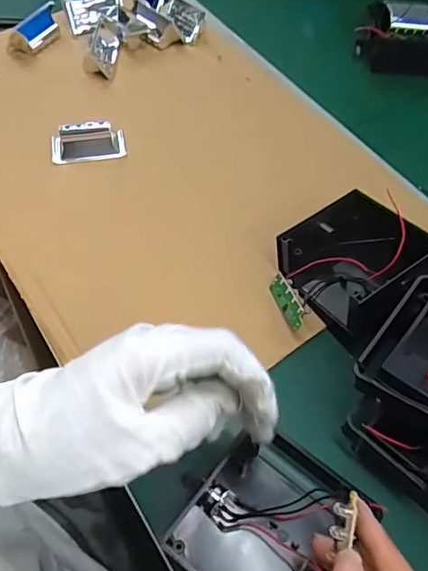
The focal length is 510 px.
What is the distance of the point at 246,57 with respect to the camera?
1.782ft

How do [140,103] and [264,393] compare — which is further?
[140,103]

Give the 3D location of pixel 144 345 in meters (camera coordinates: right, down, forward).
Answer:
(-0.030, 0.026, 0.223)

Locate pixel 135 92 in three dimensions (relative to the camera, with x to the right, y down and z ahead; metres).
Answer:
(-0.083, -0.205, 0.540)

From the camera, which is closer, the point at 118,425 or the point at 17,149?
the point at 118,425

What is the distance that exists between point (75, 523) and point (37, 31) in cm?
50.3

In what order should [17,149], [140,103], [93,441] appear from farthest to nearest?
[140,103] > [17,149] > [93,441]

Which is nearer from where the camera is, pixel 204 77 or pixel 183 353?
pixel 183 353

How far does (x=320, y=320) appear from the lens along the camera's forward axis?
1.245ft

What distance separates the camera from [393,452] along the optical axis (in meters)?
0.299

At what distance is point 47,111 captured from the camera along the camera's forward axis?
1.655 feet

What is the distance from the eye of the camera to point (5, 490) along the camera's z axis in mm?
227

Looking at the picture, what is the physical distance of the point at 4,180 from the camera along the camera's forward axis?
0.468 meters

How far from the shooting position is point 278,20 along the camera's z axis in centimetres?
85.1

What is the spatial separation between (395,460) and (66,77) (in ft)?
1.558

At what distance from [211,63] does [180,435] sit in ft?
1.472

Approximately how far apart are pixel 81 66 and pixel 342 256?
34.8 cm

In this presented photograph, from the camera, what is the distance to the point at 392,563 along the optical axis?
0.730 feet

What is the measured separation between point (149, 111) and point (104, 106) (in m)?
0.046

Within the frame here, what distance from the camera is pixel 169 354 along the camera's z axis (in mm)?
222

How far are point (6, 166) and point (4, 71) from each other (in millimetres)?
143

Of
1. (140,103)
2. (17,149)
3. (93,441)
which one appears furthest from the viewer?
(140,103)

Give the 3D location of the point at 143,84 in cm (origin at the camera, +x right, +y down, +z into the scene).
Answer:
(-7.5, -21.5, 54.4)
